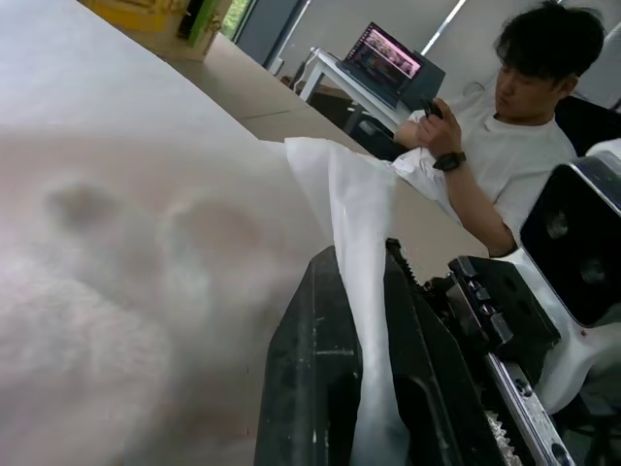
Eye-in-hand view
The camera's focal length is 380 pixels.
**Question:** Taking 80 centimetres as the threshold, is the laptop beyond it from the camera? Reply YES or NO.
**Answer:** YES.

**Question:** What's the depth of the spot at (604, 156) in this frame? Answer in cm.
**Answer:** 11.0 centimetres.

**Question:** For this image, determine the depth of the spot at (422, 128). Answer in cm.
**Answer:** 87.1 centimetres.

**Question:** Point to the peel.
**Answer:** This photo doesn't show any peel.

